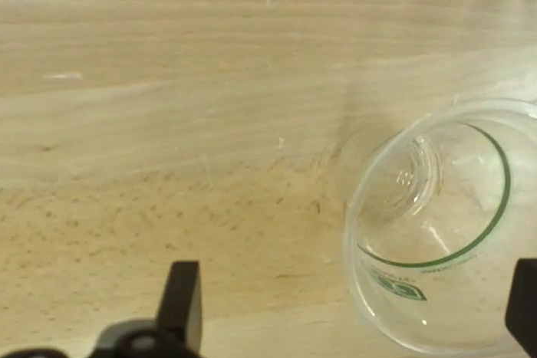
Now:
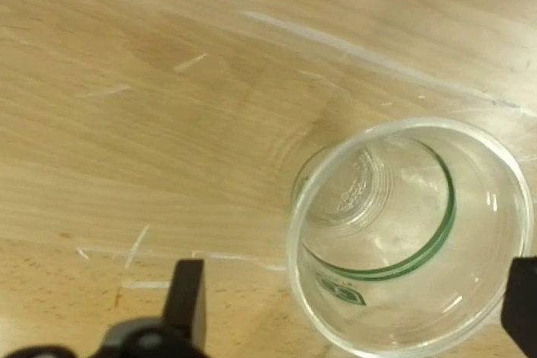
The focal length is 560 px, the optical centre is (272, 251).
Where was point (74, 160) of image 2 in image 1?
[375, 48]
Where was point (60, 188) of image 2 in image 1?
[367, 83]
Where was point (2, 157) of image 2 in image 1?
[309, 67]
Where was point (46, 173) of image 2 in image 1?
[351, 71]
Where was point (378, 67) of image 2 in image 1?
out of view
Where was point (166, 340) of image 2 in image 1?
on the gripper
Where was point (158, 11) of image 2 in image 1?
out of view
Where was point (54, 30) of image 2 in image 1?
out of view
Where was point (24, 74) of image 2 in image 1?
out of view
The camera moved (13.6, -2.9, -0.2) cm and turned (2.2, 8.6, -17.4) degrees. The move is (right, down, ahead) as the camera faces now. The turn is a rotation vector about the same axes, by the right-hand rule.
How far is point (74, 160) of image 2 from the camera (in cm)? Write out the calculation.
Same point in image 1: (375, 48)
Lens distortion: small
With the camera's turn undone = (375, 48) rotated by (-2.2, -8.6, 17.4) degrees = (341, 102)
Disparity in x = 341 - 74 = 267 px
Pixels from centre = 341 - 272 = 69 px
Depth = (focal length × move right - pixels from centre × move ahead) / disparity = (560 × 13.6 - 69 × (-0.2)) / 267 = (7616 - (-13.8)) / 267 = 7629.8 / 267 = 28.6 cm
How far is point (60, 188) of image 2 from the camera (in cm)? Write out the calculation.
Same point in image 1: (367, 83)
Lens distortion: small
With the camera's turn undone = (367, 83) rotated by (-2.2, -8.6, 17.4) degrees = (324, 131)
Disparity in x = 324 - 60 = 264 px
Pixels from centre = 324 - 272 = 52 px
Depth = (focal length × move right - pixels from centre × move ahead) / disparity = (560 × 13.6 - 52 × (-0.2)) / 264 = (7616 - (-10.4)) / 264 = 7626.4 / 264 = 28.9 cm
